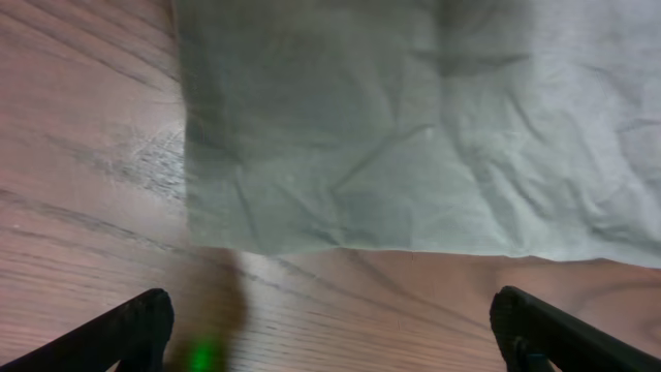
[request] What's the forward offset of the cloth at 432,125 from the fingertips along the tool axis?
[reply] 0.094 meters
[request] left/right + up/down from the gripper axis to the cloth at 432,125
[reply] 0.050 meters to the right, 0.026 meters up
